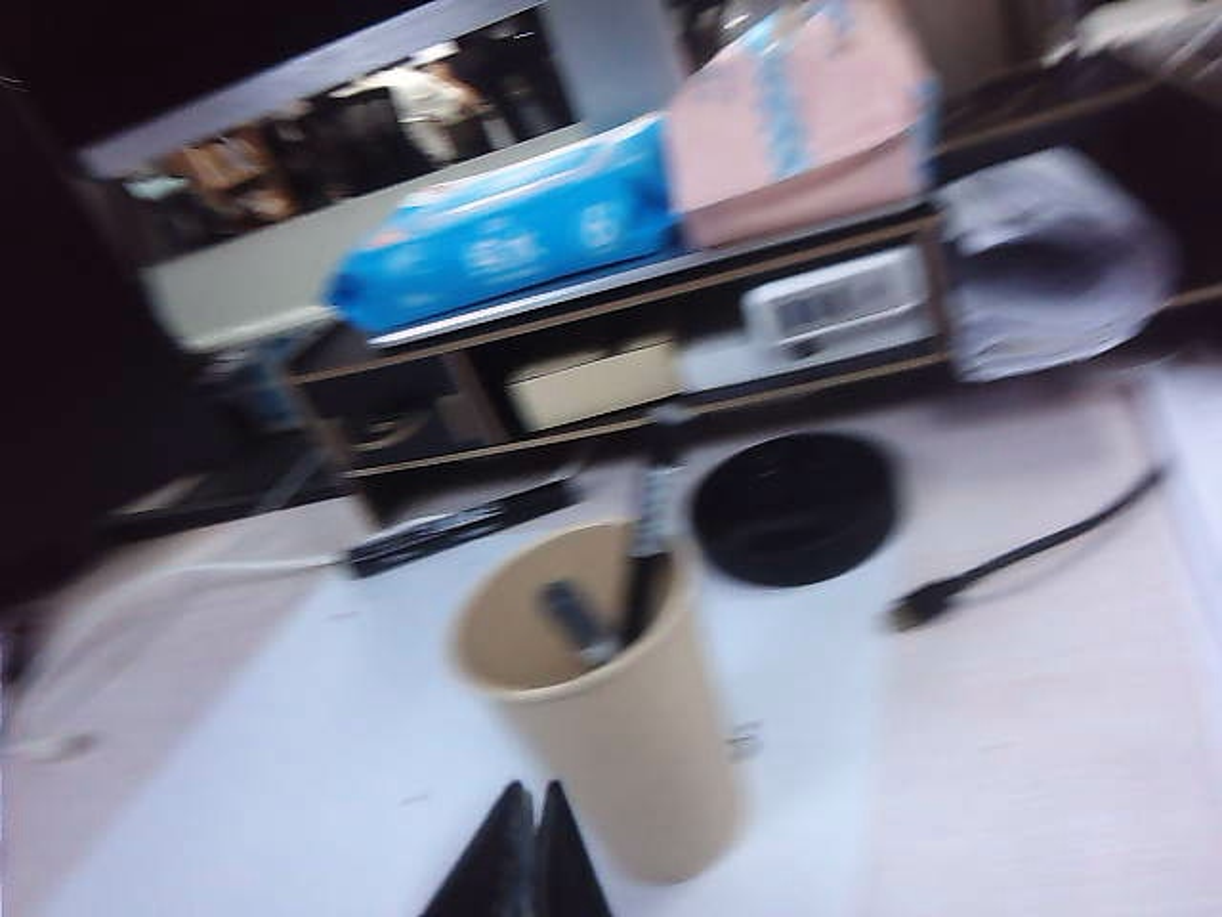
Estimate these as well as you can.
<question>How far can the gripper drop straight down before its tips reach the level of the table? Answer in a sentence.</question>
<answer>To bring its tips level with the table, the hand must descend 160 mm.</answer>
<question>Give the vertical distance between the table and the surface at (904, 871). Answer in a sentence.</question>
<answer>The surface at (904, 871) is 0 mm above the table.</answer>
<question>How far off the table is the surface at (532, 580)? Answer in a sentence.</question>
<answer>Measured up from the table, the surface at (532, 580) is at 87 mm.</answer>
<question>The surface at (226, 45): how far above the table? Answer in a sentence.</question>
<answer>Relative to the table, the height of the surface at (226, 45) is 276 mm.</answer>
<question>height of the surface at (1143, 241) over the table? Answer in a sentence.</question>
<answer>Measured up from the table, the surface at (1143, 241) is at 85 mm.</answer>
